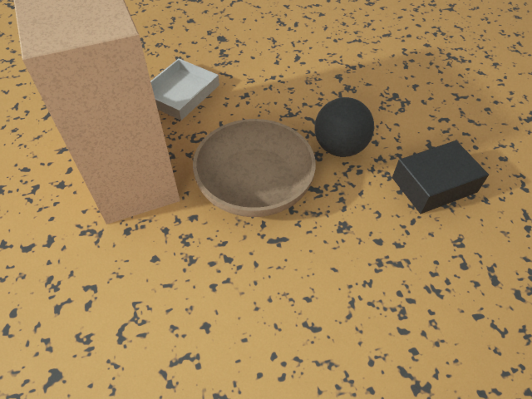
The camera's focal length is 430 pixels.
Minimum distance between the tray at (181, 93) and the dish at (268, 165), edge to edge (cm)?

5.9 centimetres.

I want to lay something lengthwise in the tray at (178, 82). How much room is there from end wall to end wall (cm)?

6.7 centimetres.

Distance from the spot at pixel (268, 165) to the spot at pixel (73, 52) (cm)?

21.0 centimetres.

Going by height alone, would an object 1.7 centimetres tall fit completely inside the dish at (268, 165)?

Yes.

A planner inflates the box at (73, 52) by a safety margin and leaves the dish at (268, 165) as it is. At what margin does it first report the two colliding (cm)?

1.7 centimetres.

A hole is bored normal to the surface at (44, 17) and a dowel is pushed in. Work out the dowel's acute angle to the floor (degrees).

90°.

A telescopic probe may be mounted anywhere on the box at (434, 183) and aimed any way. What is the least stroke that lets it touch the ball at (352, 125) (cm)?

3.3 centimetres.

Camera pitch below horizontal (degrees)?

53°.

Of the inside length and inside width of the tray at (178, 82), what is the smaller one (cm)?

5.3 centimetres.

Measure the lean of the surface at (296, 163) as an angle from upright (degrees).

52°.

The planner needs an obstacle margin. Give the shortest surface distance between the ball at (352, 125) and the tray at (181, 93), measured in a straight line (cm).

13.3 centimetres.

